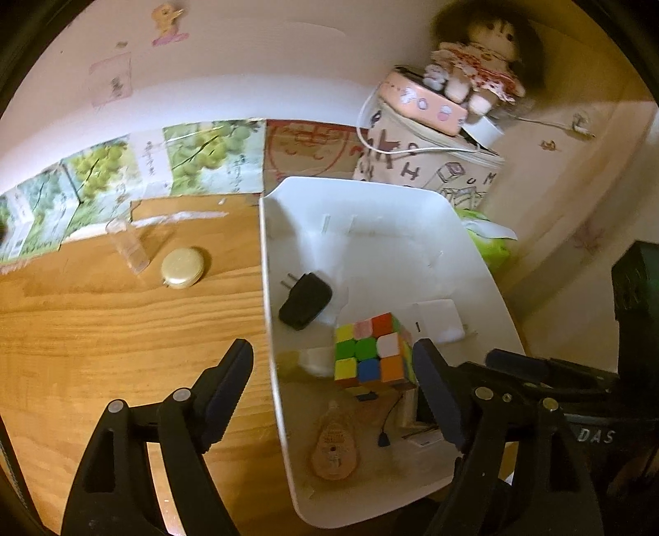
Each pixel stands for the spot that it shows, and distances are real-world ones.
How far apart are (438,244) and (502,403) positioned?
11.76 inches

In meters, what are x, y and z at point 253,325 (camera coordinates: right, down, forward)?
(-0.080, 0.051, 0.252)

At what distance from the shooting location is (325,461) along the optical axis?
0.17 m

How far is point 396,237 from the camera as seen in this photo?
0.37 m

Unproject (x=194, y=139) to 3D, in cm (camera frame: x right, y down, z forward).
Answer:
(-20.1, -20.1, 29.5)

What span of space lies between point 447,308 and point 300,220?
0.694 ft

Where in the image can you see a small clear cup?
(127, 248)

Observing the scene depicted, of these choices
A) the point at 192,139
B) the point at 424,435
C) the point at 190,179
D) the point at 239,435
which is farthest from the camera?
the point at 190,179

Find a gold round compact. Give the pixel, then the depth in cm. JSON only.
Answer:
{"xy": [183, 268], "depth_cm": 25.0}

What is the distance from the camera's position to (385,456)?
197 millimetres

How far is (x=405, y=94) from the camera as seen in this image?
0.779ft

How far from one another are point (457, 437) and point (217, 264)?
0.29m

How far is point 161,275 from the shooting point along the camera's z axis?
0.835 feet

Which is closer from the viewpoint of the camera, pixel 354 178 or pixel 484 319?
pixel 484 319

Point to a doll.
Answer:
(482,70)

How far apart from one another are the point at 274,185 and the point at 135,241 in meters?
0.23

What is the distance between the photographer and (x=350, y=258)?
1.069 feet

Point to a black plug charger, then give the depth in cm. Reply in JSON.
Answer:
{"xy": [305, 301], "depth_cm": 25.2}

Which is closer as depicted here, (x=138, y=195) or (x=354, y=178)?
(x=138, y=195)

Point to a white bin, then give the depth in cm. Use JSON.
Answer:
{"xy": [268, 313], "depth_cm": 17.0}

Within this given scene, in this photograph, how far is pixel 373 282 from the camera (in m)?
0.32

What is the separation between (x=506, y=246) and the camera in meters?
0.34

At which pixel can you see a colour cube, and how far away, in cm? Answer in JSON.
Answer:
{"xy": [371, 355], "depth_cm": 18.4}
